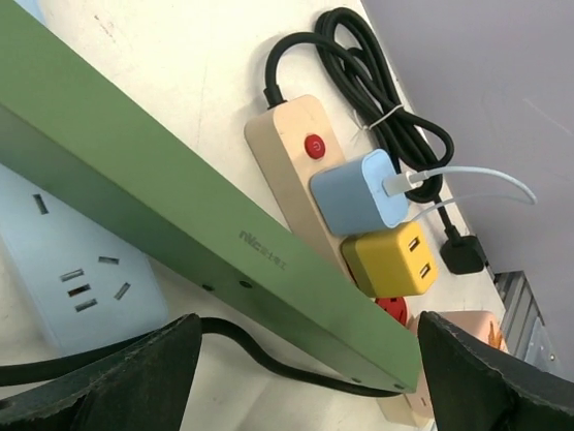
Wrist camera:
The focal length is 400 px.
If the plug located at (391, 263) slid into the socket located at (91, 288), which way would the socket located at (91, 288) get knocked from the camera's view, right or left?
left
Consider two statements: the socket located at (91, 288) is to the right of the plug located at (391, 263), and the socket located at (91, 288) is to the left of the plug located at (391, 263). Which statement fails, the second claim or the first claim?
the first claim
